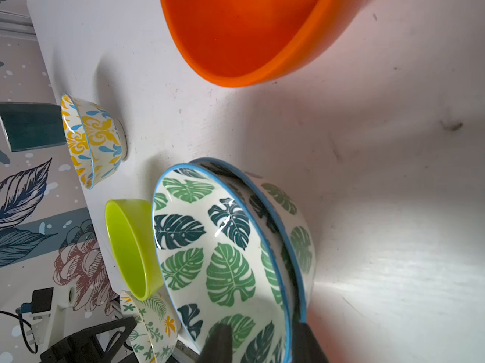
The leaf bowl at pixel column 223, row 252 lies roughly 10 centimetres from the fingertips.
